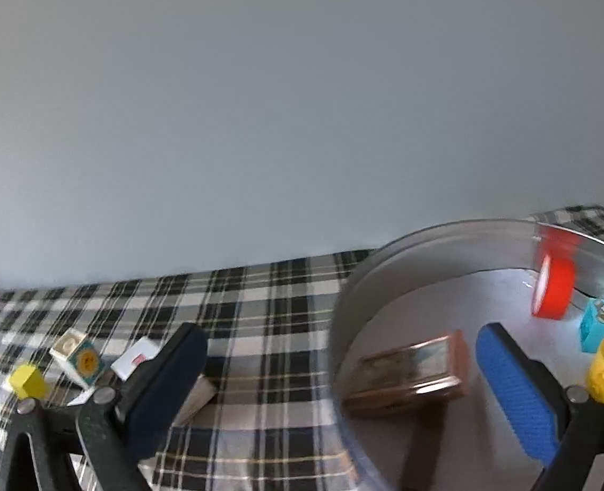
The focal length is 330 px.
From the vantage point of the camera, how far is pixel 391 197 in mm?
340

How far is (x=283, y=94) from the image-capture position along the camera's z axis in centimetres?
28.7

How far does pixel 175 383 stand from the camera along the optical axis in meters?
0.083

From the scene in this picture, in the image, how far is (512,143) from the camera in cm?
31.2

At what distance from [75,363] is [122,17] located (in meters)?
0.327

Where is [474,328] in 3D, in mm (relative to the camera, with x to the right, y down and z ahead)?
(133, 67, 223)

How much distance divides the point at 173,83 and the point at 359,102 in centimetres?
18.7

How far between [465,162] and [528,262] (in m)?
0.137

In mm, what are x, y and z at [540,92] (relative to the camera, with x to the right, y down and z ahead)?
(280, -184, 279)

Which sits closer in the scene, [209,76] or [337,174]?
[209,76]

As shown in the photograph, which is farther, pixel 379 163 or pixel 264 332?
pixel 379 163

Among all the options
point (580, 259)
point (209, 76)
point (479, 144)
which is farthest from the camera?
point (479, 144)

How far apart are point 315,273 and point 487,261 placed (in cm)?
17.4

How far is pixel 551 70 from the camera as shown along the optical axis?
0.264 meters

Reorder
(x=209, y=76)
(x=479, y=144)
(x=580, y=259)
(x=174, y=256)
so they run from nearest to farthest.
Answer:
(x=580, y=259)
(x=209, y=76)
(x=479, y=144)
(x=174, y=256)

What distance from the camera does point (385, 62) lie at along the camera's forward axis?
10.71 inches

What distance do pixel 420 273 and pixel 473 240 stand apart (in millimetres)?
56

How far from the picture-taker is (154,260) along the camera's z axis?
365 mm

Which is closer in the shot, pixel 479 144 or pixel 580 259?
pixel 580 259

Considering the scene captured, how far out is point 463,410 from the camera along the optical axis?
6.33 inches

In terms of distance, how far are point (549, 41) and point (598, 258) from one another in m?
0.269

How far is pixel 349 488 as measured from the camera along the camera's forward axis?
14.4 centimetres

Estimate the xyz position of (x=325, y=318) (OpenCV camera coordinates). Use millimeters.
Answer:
(20, 64, 278)
